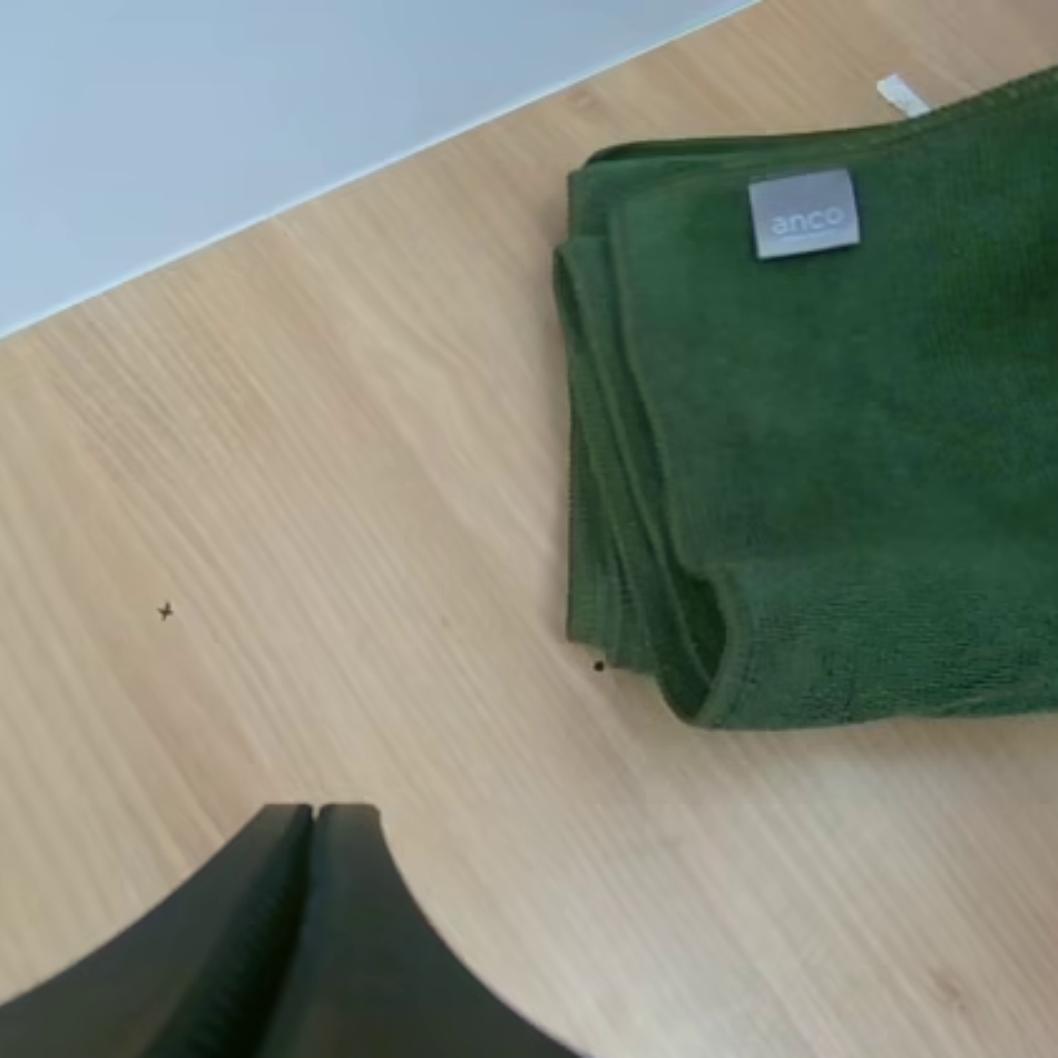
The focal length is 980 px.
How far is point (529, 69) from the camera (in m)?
0.357
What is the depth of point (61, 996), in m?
0.072
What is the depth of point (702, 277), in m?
0.309
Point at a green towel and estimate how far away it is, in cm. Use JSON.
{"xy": [888, 476], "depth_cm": 29.2}
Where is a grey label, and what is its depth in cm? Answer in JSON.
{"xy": [802, 214], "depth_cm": 30.6}
